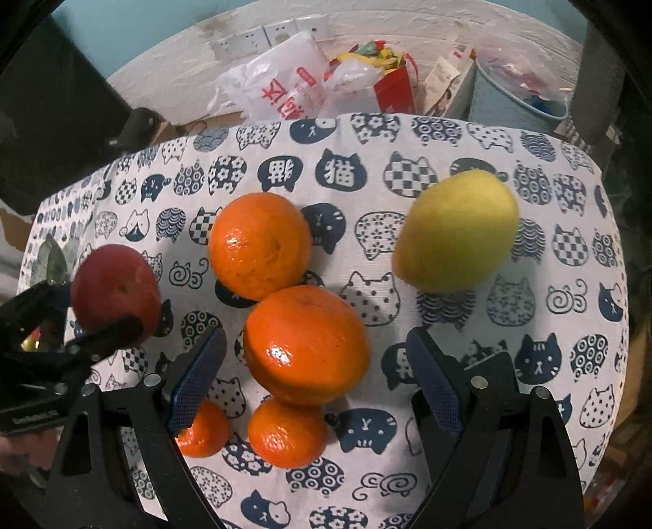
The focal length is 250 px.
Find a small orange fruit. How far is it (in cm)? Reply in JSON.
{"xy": [259, 239], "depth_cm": 12.8}
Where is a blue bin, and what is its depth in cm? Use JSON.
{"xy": [494, 107], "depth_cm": 34.2}
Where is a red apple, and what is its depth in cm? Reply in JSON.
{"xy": [114, 283], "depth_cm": 11.9}
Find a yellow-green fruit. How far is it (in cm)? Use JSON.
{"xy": [458, 232], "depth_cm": 10.2}
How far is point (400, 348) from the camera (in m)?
0.148
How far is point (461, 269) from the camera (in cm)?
10.7
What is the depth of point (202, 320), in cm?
18.3
